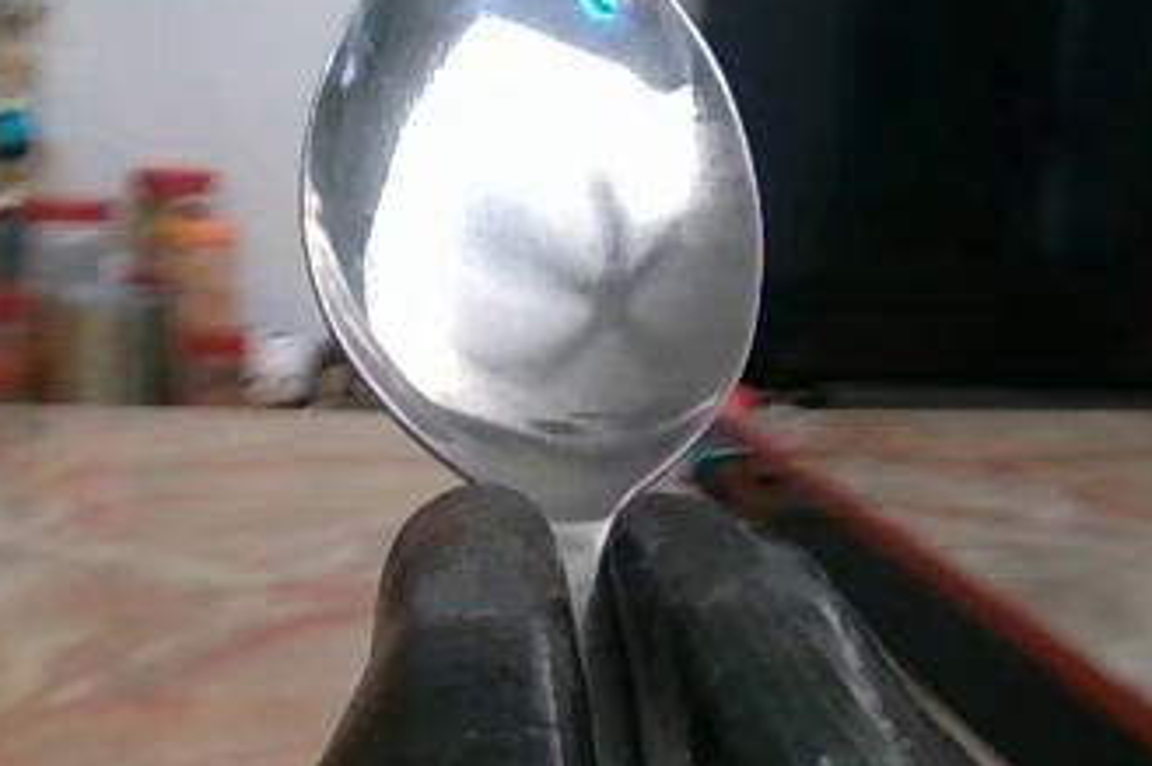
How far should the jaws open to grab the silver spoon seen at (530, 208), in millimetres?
Approx. 47 millimetres.
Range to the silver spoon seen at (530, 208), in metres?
Approx. 0.122 metres.
